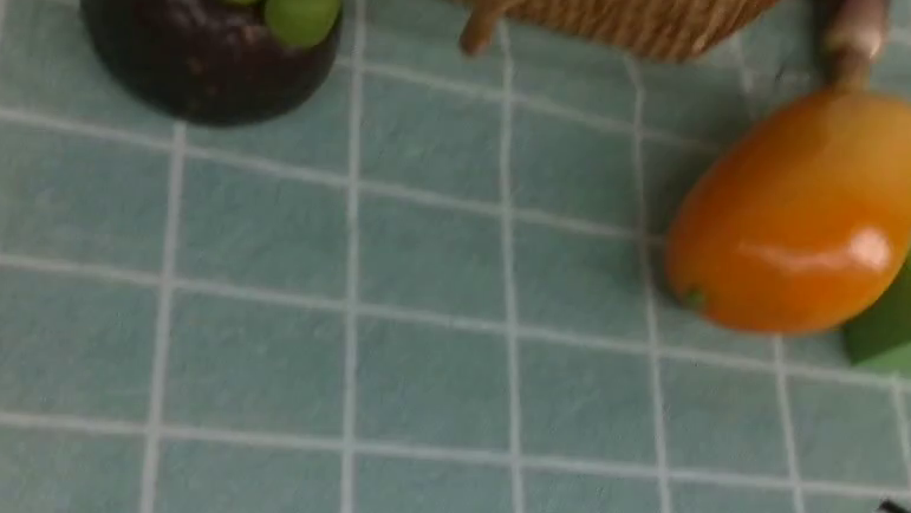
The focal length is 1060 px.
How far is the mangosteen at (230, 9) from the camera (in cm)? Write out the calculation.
True size ≈ 7.0 cm
Edge pixels: (82, 9), (339, 9)
Size in pixels = 339 - 82 = 257 px
Depth = focal length × true size / size in pixels = 1060 × 7.0 / 257 = 28.9 cm
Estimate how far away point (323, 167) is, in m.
0.325
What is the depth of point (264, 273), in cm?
30.0
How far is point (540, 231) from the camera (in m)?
0.355
